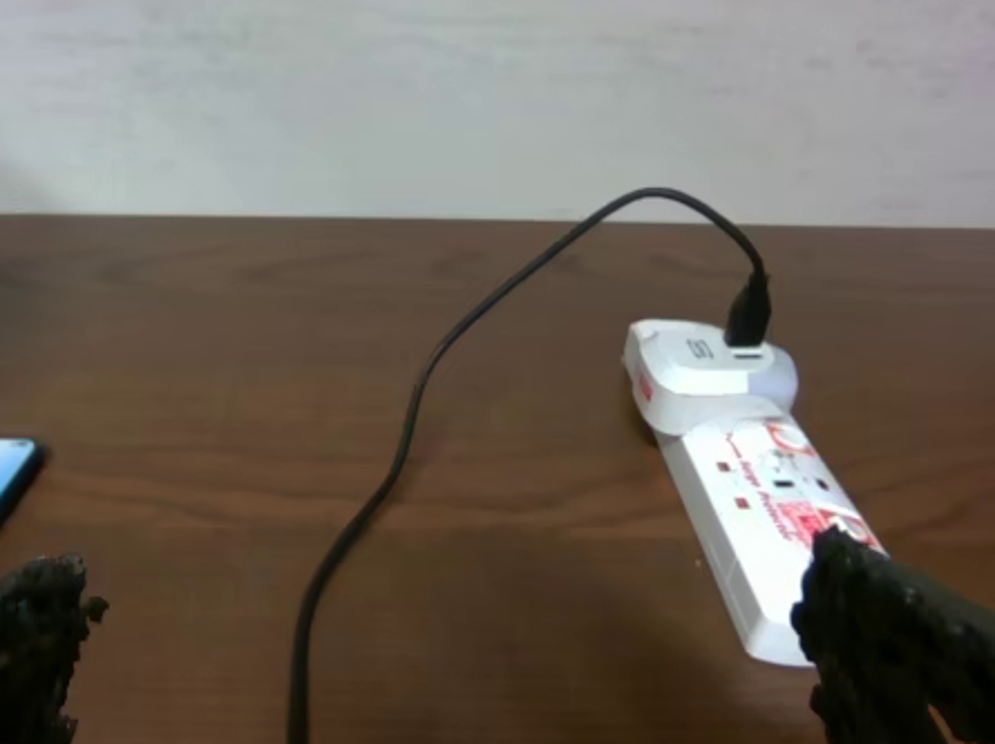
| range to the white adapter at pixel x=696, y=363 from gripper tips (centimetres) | 27.0 |
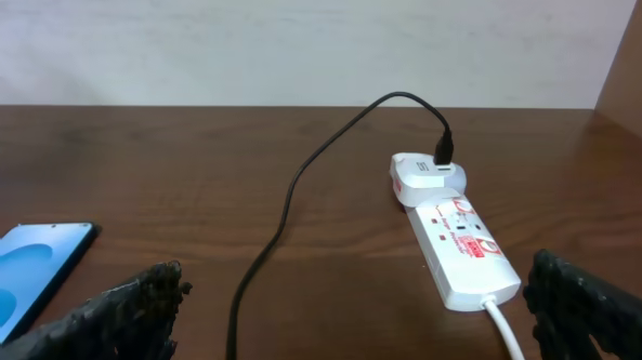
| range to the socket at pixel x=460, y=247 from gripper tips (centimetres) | 23.6 |
